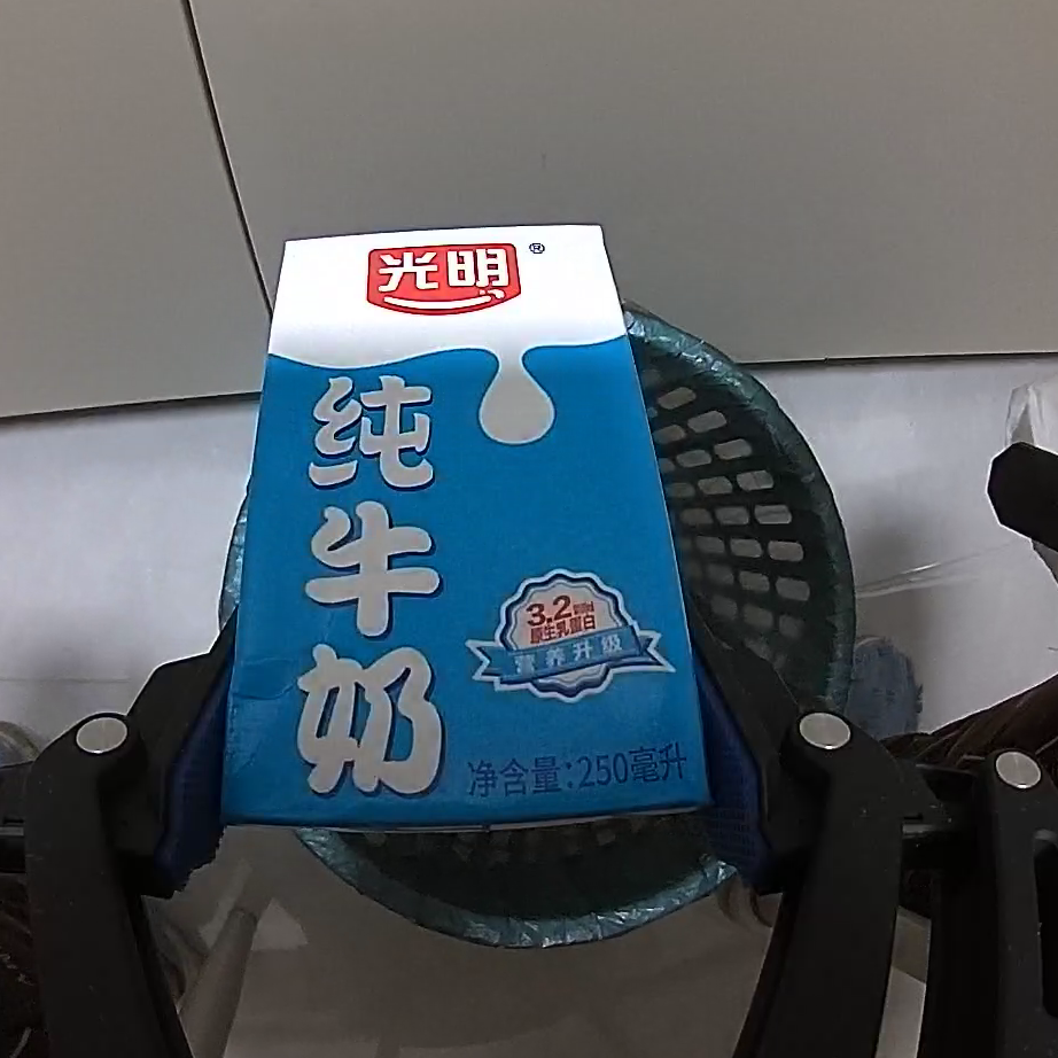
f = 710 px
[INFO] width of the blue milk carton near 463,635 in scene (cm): 6.2
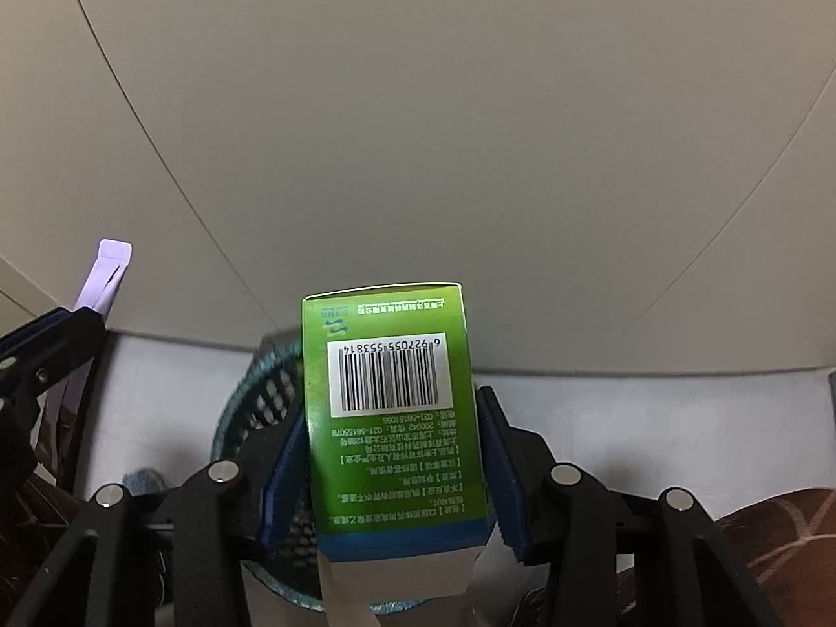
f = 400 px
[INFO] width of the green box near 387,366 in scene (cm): 4.5
